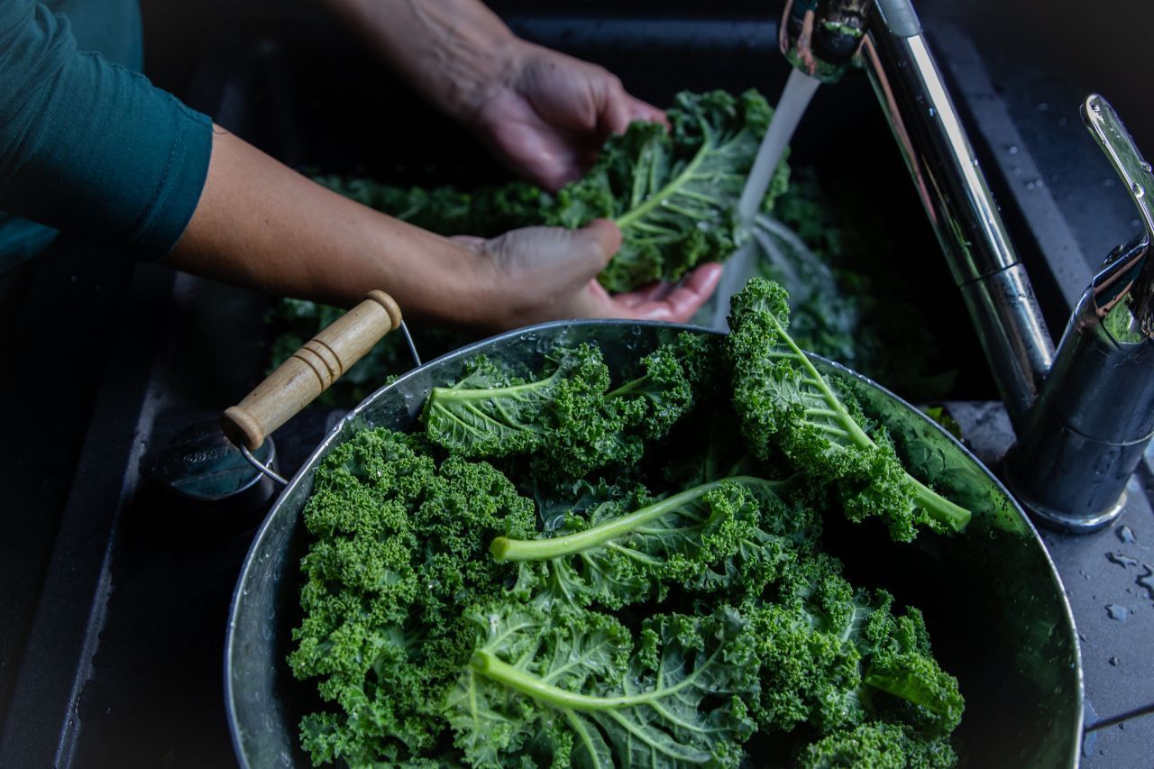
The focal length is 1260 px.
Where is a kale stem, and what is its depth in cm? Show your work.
Pixel: (602, 529)
Opposite edges: (497, 559), (759, 478)
Span in the image = sqrt((759 - 497)**2 + (559 - 478)**2) = 274 px
Physical span ~ 12.0 cm
Distance = focal length * physical span / span in the image = 1260 * 12.0 / 274 = 55.2 cm
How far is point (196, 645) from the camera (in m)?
0.63
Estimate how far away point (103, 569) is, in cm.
64.0
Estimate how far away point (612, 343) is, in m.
0.61
